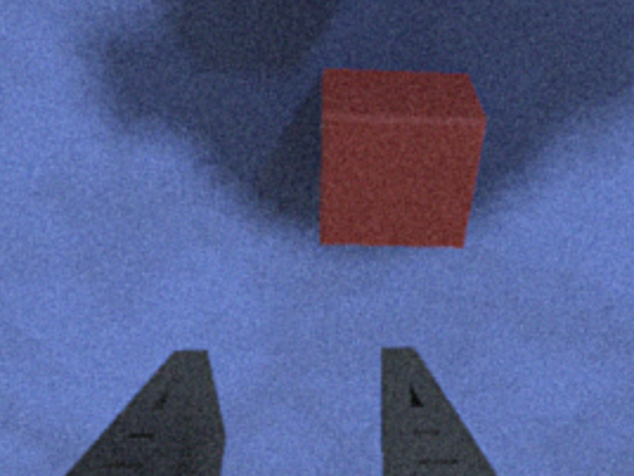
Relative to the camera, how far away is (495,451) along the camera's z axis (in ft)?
0.656

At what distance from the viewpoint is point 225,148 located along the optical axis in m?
0.146

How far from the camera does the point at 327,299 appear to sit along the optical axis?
16.9 centimetres

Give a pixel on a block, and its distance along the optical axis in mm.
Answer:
[398, 157], 122 mm

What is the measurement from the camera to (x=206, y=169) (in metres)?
0.149

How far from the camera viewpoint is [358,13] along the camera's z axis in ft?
0.426

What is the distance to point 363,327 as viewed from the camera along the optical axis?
174 mm

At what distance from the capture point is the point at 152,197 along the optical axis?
15.3 centimetres

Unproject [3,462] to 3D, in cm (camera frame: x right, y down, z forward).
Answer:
(-8.8, 6.4, 20.4)

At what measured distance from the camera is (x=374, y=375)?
183 millimetres
